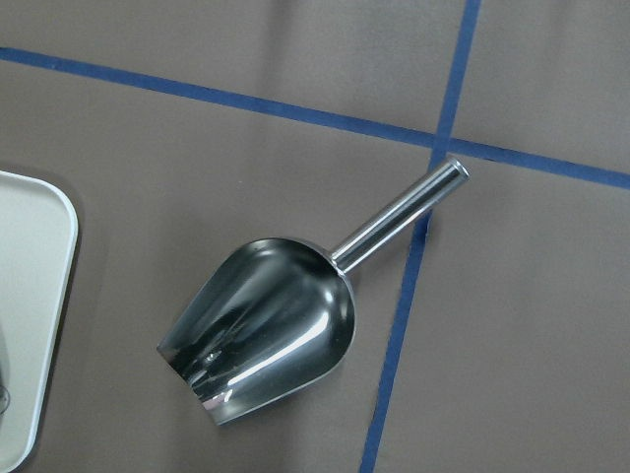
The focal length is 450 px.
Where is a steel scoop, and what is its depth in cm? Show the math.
Location: (267, 326)
Edge pixels: (189, 386), (463, 166)
Span in pixels = √((463 - 189)² + (386 - 166)²) = 351 px
Physical span ≈ 23.0 cm
Distance = focal length · physical span / span in pixels = 450 · 23.0 / 351 = 29.5 cm
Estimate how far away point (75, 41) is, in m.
0.332
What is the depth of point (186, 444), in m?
0.333
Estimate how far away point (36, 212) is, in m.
0.332
